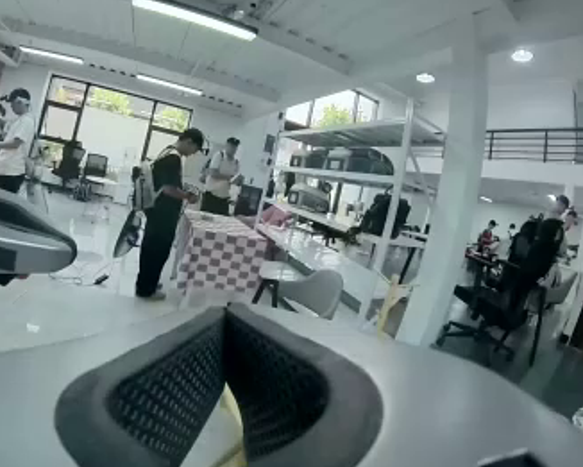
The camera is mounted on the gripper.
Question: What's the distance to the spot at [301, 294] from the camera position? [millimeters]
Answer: 1776 millimeters

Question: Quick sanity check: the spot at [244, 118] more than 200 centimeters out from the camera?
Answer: Yes

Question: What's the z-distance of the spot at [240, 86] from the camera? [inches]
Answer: 157.8 inches

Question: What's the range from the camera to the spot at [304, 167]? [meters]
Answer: 2.993 meters

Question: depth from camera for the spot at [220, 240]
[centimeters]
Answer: 205.2 centimeters

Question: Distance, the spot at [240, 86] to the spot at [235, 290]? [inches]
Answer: 135.0 inches

